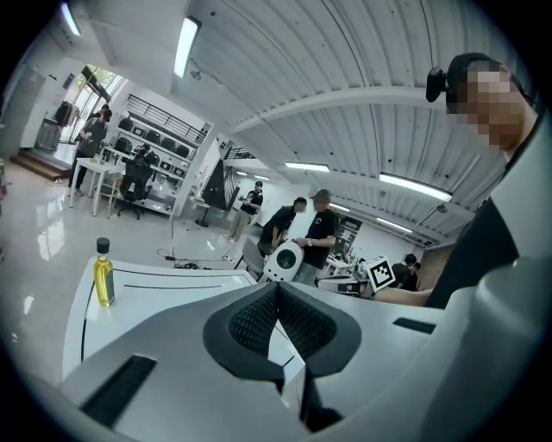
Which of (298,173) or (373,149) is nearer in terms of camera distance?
(373,149)

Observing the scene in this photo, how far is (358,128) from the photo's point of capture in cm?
165.7

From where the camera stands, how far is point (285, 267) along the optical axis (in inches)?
49.02

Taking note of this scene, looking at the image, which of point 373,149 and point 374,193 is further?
point 374,193

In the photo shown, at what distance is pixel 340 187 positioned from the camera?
4.279 metres

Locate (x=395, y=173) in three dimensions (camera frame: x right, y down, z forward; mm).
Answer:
(2468, -964, 2091)

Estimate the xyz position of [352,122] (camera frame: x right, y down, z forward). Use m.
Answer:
(1.185, -1.553, 1.610)

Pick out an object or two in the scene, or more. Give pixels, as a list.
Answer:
- bottle [103, 274]

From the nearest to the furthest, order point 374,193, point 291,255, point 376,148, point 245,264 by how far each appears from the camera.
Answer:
point 291,255, point 376,148, point 245,264, point 374,193

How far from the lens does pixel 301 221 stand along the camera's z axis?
5243 mm

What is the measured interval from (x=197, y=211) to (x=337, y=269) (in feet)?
14.832

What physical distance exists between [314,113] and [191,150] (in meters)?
3.173

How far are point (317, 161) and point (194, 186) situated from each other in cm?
575.1

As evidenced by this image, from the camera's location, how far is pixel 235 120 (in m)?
2.946

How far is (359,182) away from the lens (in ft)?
9.994

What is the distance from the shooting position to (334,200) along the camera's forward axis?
510.9 centimetres

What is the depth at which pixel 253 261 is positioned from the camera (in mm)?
1677

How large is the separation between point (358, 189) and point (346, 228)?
72.43 inches
